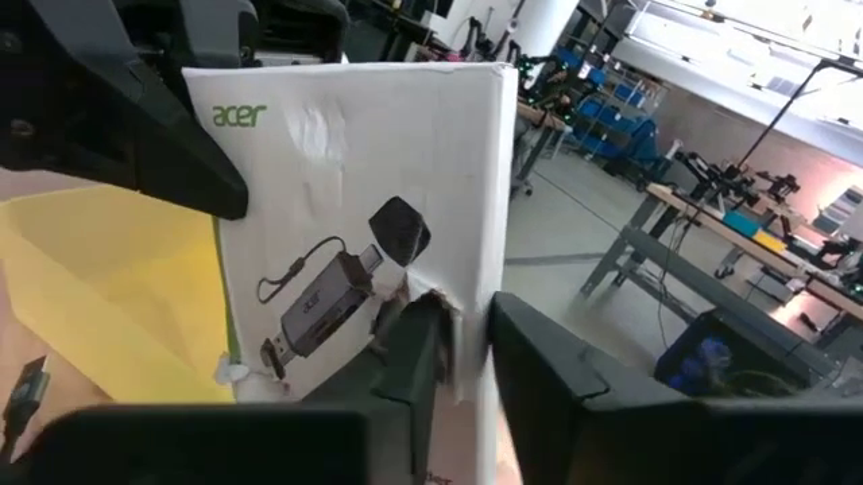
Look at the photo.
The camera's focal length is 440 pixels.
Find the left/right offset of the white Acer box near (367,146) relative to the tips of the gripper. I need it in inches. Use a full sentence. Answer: Seen from the wrist camera, the white Acer box near (367,146) is offset from the fingertips by 1.0 in to the left.
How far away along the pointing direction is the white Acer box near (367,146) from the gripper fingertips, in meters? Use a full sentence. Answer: Counting only the direction the gripper points, the white Acer box near (367,146) is ahead of the jaw tips by 0.006 m.
